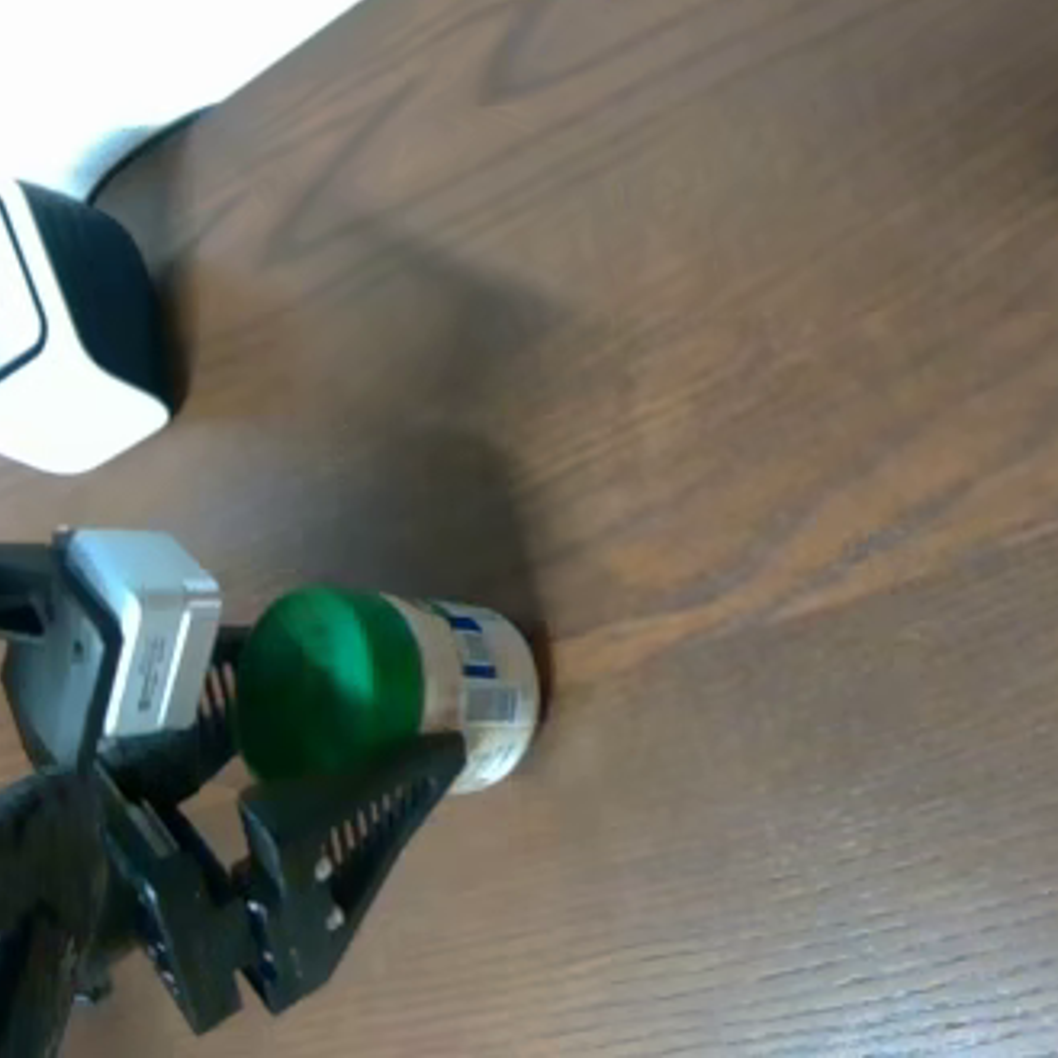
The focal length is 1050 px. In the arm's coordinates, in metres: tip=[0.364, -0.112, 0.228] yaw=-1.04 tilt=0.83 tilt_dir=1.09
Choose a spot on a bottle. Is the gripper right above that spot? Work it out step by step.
Bottle: at (371, 689)
Going straight down, the gripper lands at: (1025, 778)
Gap right in the picture ~ -0.159 m
Gap up in the picture ~ 0.024 m
Picture right, in the arm's axes = (cos(yaw), sin(yaw)) = (cos(-1.04), sin(-1.04)) = (0.506, -0.862)
Picture up, in the arm's axes = (-sin(yaw), cos(yaw)) = (0.862, 0.506)
Move = gap right * picture right + gap up * picture up = -0.159 * (0.506, -0.862) + 0.024 * (0.862, 0.506) = (-0.060, 0.149) m
Goal = tip + move = (0.364, -0.112) + (-0.060, 0.149) = (0.304, 0.037) m
Distance to move = sqrt((-0.060)**2 + 0.149**2) = 0.161 m
Lined up (within 0.02 m)? 0.161 >= 0.02, so no
